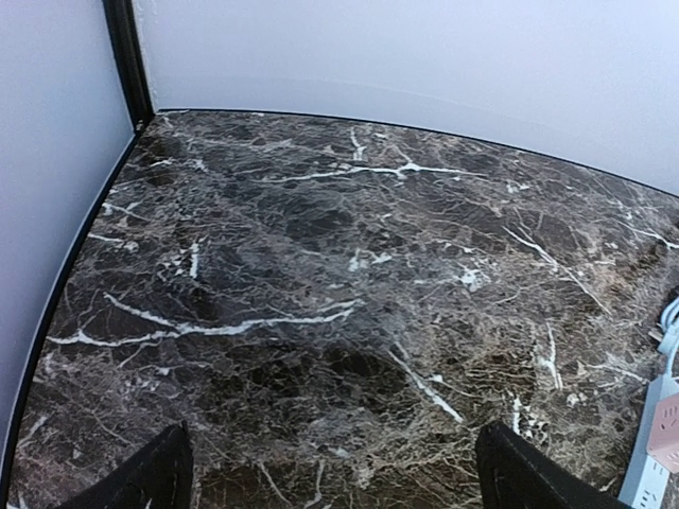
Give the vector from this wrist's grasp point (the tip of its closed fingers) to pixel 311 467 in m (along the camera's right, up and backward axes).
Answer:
(-0.016, -0.098, -0.139)

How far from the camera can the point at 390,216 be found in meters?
0.378

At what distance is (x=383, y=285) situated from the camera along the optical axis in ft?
1.075

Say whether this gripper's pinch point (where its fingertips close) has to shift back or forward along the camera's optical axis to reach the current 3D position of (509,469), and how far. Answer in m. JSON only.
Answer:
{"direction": "back", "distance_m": 0.020}

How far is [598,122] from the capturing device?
45.7cm

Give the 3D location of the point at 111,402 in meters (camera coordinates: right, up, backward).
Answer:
(-0.173, -0.116, -0.237)

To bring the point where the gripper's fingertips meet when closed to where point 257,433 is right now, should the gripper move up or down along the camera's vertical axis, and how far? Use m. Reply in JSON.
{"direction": "down", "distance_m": 0.076}

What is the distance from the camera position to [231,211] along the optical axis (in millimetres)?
361

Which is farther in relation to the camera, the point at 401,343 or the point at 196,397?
the point at 401,343

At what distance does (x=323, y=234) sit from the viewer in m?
0.355

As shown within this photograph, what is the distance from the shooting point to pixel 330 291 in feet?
1.047

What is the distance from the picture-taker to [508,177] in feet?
1.460

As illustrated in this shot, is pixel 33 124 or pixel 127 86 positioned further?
pixel 127 86

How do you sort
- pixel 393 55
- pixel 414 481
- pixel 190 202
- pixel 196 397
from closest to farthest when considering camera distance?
pixel 414 481 → pixel 196 397 → pixel 190 202 → pixel 393 55

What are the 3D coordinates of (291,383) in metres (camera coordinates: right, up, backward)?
(-0.030, -0.098, -0.268)

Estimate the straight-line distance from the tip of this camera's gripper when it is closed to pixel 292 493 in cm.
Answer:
17.2

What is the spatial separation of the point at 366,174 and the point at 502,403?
282 millimetres

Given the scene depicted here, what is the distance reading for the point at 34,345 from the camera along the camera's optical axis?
0.256m

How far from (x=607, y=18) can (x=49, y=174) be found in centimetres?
72.6

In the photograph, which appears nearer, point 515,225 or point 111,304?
point 111,304

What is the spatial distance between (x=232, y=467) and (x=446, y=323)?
0.700ft

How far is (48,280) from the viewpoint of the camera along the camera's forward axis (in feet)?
1.042

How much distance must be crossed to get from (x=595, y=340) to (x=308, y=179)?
36.5 centimetres

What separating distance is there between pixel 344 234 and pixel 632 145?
0.574 metres

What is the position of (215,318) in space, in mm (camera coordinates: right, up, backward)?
(-96, -52, -292)

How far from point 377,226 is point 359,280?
69mm

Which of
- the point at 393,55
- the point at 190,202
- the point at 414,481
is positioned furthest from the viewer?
the point at 393,55
